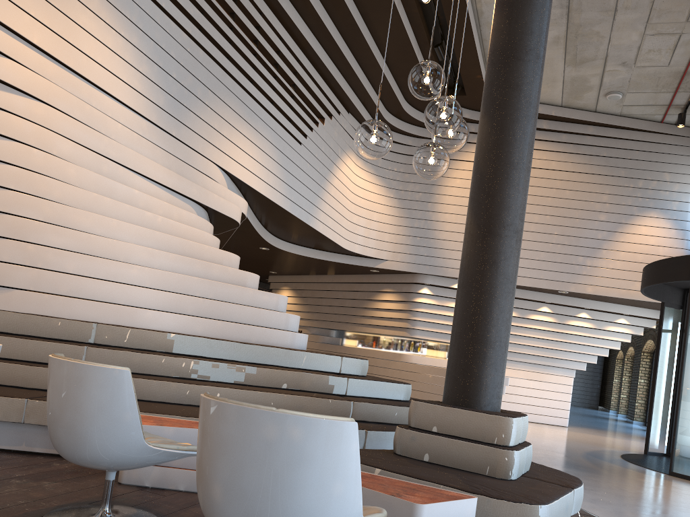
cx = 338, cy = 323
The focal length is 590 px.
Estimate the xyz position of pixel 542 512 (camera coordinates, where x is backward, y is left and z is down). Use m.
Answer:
(-2.91, -1.00, 0.93)

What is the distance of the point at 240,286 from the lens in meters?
5.91

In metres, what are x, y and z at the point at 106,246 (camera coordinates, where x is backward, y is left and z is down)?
(-4.92, 1.92, -0.64)

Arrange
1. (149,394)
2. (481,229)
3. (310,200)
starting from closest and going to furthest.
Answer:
(481,229)
(149,394)
(310,200)

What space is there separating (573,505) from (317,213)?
7.14m

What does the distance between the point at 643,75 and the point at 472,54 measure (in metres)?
2.91

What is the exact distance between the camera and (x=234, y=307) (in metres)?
5.56

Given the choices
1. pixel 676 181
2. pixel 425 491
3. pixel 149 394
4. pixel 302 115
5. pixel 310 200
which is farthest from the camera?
pixel 676 181

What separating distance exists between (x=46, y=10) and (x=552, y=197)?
960cm

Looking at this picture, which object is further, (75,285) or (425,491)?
(75,285)

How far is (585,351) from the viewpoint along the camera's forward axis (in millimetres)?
12726

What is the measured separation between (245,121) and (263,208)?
1.68m

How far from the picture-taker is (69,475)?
11.6 feet

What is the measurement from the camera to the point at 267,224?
9974mm

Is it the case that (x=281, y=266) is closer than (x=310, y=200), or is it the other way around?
(x=310, y=200)

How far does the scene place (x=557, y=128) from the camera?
452 inches

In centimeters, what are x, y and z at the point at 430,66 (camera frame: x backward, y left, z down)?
(-262, -41, -113)

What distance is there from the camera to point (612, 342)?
1269 cm

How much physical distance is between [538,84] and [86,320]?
3.73 meters

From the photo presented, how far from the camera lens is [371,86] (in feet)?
33.7

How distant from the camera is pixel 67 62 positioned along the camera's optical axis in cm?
468

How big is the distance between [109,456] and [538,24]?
11.9 feet
